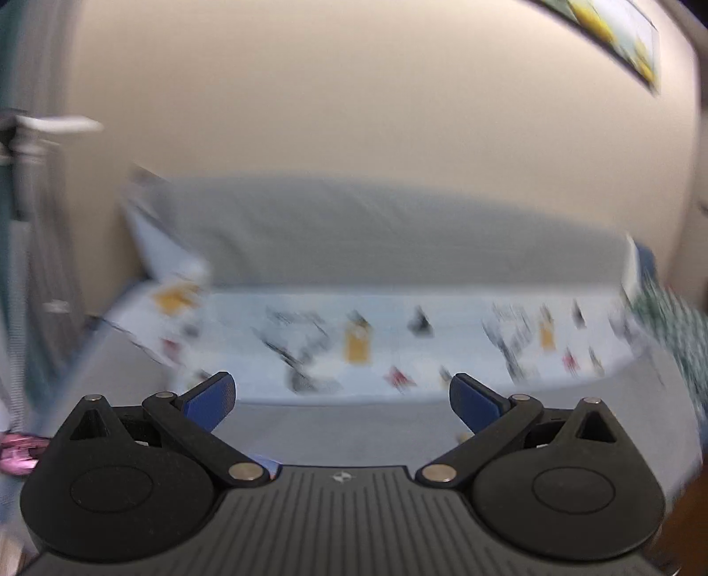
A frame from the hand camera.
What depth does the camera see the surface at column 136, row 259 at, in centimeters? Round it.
approximately 87 cm
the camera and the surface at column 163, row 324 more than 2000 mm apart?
no
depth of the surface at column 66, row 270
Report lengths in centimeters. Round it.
approximately 78 cm
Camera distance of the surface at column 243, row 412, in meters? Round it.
approximately 0.65 m
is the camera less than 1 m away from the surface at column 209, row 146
yes
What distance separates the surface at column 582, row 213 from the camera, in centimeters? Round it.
approximately 97 cm
